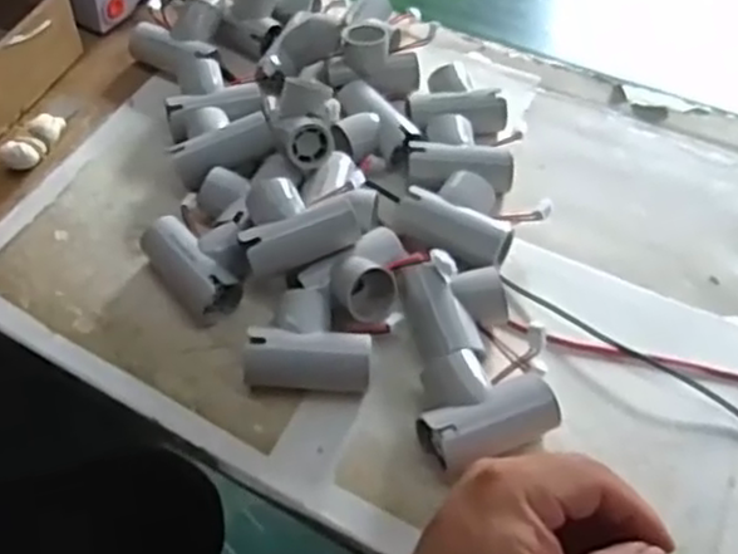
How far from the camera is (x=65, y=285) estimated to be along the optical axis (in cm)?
55.9

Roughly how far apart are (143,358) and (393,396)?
157 millimetres

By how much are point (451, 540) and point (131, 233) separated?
314mm

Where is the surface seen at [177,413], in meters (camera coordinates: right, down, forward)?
(-0.116, 0.080, 0.510)

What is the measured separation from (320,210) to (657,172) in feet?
0.923

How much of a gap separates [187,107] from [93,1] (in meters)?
0.159

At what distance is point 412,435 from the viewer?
0.515 metres

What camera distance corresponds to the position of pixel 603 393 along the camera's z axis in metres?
0.546

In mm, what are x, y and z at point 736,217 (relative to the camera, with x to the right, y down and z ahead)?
(256, -47, 646)

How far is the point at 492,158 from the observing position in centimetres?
61.6

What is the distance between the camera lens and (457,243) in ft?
1.900

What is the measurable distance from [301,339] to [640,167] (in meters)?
0.313

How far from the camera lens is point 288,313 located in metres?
0.530

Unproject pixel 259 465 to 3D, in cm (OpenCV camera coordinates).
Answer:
(-6.5, 10.5, 49.7)

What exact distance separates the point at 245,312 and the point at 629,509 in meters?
0.253

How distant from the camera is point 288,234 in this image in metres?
0.523

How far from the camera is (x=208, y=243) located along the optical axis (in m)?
0.554

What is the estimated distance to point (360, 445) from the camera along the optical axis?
1.678 feet
